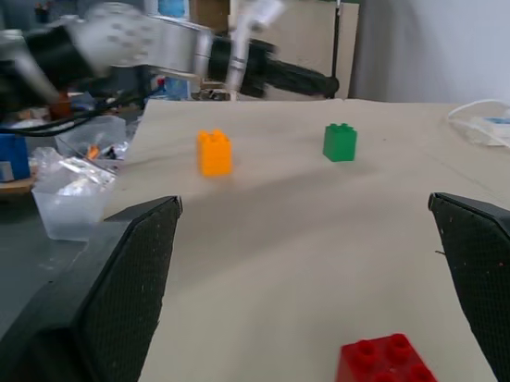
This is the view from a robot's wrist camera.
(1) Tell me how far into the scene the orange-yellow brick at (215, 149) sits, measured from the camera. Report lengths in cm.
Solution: approx. 39.4 cm
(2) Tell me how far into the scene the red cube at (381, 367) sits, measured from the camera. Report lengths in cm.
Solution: approx. 15.3 cm
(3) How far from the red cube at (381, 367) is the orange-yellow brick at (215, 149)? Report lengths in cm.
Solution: approx. 29.1 cm
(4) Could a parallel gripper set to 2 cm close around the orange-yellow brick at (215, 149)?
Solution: no
